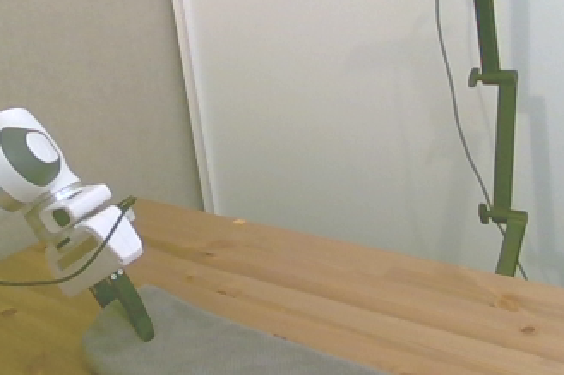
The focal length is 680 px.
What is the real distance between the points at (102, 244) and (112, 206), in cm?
4.8
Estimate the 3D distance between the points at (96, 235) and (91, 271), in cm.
8.2
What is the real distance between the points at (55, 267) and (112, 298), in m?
0.097
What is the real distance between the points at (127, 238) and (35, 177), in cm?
13.4
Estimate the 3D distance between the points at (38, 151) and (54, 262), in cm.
21.0
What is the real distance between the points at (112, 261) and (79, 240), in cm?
6.2
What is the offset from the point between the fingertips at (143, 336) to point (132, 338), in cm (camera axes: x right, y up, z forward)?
-1.5, -0.6, 1.1
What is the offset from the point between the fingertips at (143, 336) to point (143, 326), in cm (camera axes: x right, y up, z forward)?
0.3, 2.1, -2.5
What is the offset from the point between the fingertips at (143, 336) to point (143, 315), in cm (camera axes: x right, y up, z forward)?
0.3, 3.3, -2.2
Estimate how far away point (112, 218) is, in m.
0.832
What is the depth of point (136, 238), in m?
0.833
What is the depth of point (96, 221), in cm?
82.2
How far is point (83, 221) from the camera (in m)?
0.825
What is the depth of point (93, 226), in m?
0.817
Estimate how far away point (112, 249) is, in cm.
81.3
